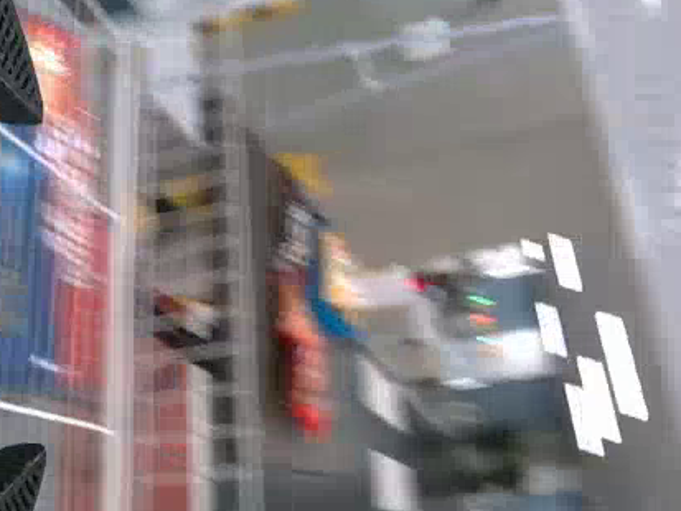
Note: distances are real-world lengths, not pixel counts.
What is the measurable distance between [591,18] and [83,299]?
0.392 meters

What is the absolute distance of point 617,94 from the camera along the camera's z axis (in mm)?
418

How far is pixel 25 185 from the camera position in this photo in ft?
1.402

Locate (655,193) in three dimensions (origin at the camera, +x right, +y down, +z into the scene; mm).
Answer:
(183, -36, 391)

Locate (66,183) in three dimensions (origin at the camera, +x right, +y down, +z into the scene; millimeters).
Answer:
(-195, -51, 454)

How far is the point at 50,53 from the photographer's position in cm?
47.4

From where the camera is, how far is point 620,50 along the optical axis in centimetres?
42.9

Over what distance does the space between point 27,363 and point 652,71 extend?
0.438m

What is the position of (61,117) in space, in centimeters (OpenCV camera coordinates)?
(-20.3, -10.0, 46.4)

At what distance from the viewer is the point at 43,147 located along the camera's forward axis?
1.459ft

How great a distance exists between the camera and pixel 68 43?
49.4 centimetres

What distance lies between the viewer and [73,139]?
0.470 metres

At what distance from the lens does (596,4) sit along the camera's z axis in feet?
1.462

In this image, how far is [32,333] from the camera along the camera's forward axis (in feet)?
1.358
